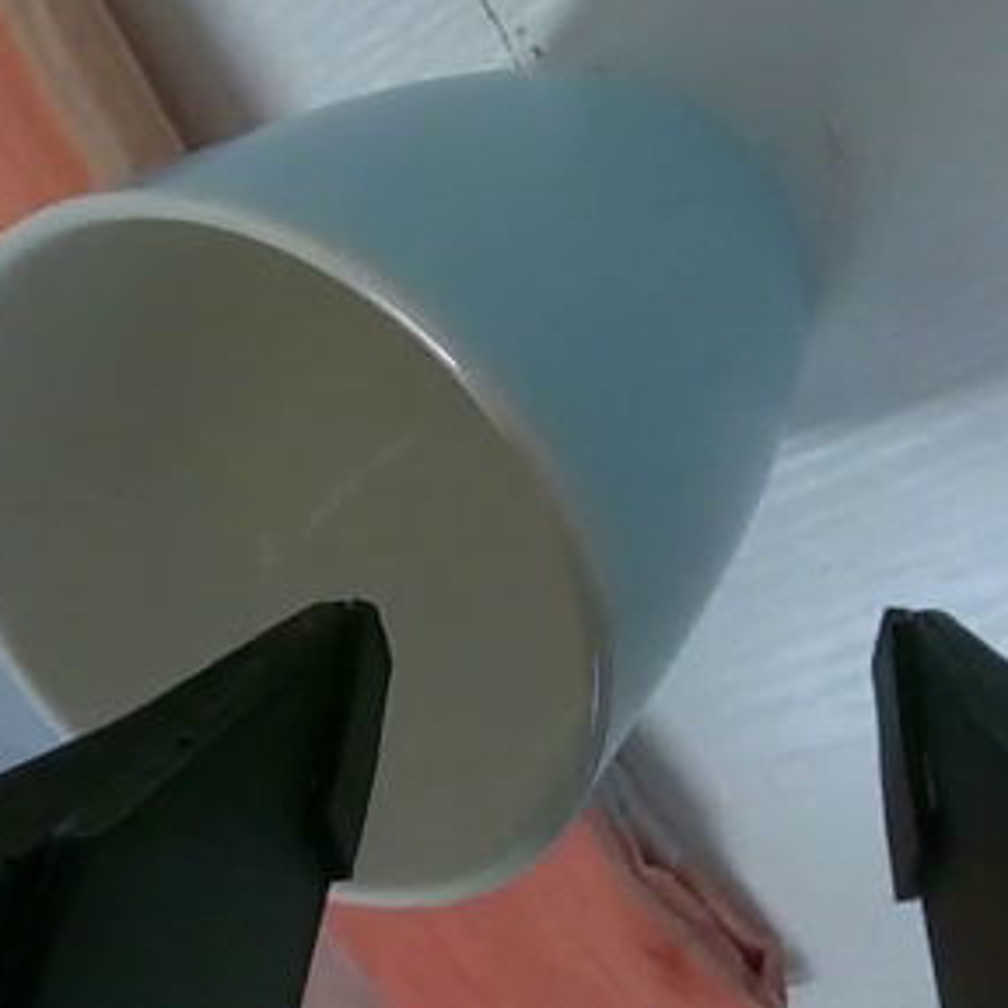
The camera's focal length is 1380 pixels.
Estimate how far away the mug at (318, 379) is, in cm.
13.7
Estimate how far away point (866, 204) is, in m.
0.202
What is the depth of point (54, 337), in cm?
14.6
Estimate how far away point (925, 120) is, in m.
0.193
